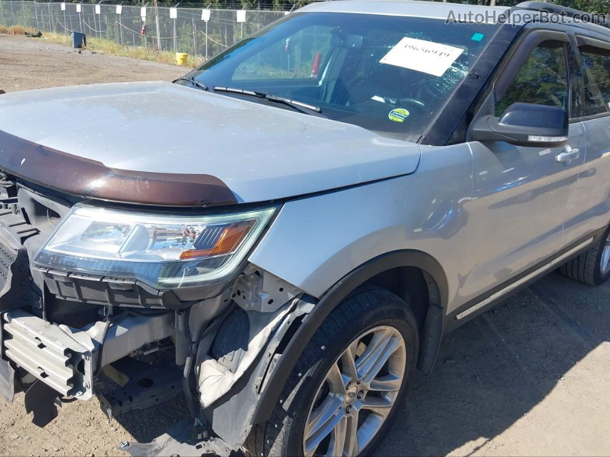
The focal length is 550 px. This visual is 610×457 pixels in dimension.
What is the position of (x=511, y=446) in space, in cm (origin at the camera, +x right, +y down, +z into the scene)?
(105, 111, 283)

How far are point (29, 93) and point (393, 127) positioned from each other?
72.4 inches

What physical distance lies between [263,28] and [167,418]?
2683mm

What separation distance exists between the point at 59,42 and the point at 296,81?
38451mm

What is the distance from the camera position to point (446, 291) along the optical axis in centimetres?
263

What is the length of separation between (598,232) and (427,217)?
244 cm

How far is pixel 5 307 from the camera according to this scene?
6.56ft

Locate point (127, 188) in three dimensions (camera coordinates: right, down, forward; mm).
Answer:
(-558, -126, 1740)

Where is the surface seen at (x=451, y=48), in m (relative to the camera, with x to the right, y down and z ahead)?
(0.75, -0.93, 2.83)

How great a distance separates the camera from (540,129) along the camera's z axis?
2439 mm

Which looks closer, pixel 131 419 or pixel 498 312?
pixel 131 419

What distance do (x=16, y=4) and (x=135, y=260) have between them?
174 ft

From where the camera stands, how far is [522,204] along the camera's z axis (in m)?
2.90

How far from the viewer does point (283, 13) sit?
2641 cm

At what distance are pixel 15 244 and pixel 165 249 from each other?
663 millimetres

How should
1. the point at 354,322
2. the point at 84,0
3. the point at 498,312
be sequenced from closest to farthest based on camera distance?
the point at 354,322 < the point at 498,312 < the point at 84,0

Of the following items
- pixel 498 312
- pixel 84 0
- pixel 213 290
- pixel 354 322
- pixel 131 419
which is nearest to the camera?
pixel 213 290

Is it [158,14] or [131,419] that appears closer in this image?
[131,419]

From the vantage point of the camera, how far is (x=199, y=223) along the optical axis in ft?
5.83

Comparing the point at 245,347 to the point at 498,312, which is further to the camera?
the point at 498,312

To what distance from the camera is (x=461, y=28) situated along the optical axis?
292 cm

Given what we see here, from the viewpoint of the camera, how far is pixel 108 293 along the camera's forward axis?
5.73 ft

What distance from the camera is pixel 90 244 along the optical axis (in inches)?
70.0
